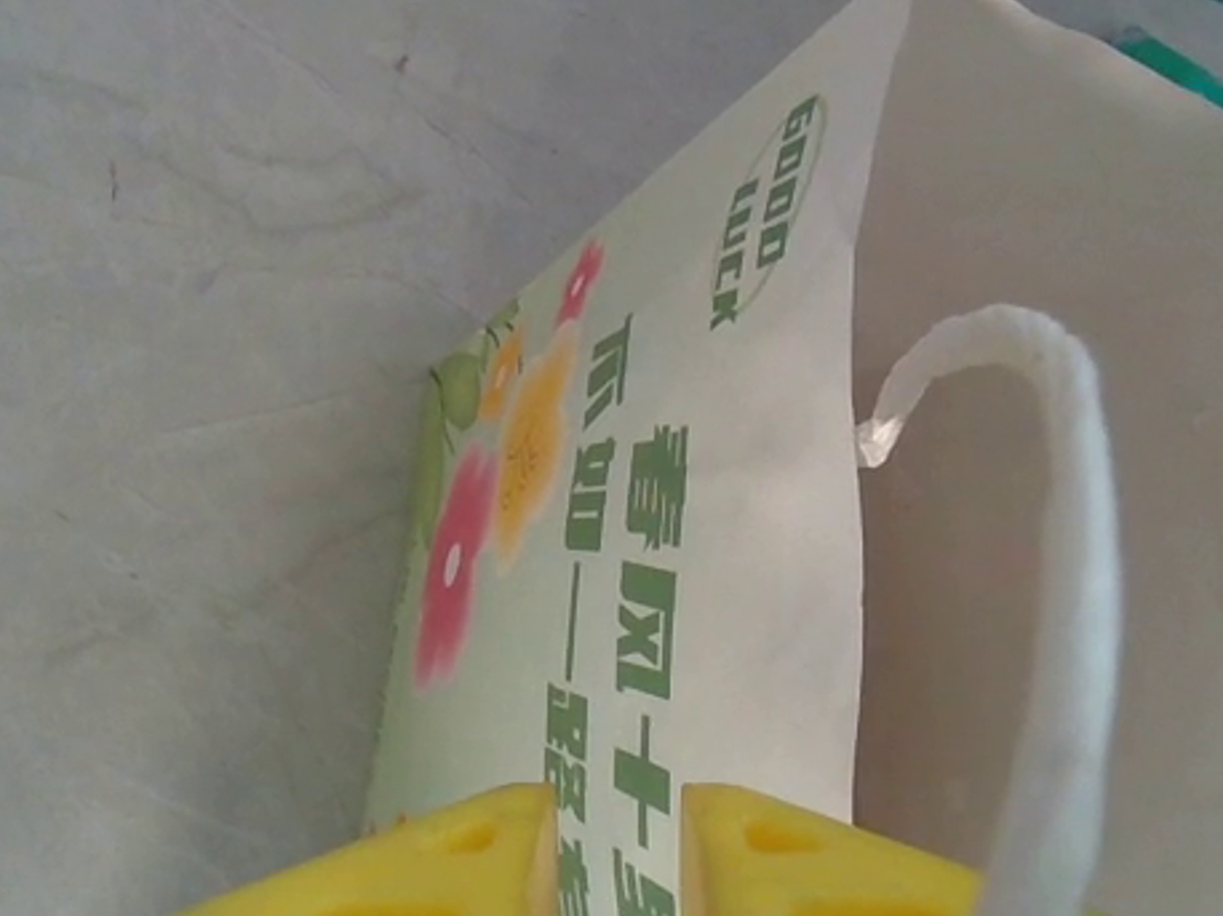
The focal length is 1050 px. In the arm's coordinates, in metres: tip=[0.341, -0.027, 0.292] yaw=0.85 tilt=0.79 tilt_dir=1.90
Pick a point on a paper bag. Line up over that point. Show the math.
Paper bag: pixel (647, 554)
Where the gripper would land: (232, 720)
Offset right in the image ≈ 0.036 m
Offset up in the image ≈ 0.033 m
Image right, in the arm's axes = (cos(yaw), sin(yaw)) = (cos(0.85), sin(0.85)) = (0.660, 0.751)
Image up, in the arm's axes = (-sin(yaw), cos(yaw)) = (-0.751, 0.660)
Move = offset right · image right + offset up · image up = 0.036 · (0.660, 0.751) + 0.033 · (-0.751, 0.660) = (-0.001, 0.049) m
Target = tip + move = (0.341, -0.027) + (-0.001, 0.049) = (0.340, 0.022) m
Distance to move = √((-0.001)² + 0.049²) = 0.049 m
Lined up to begin with (within 0.02 m)? 0.049 ≥ 0.02, so no
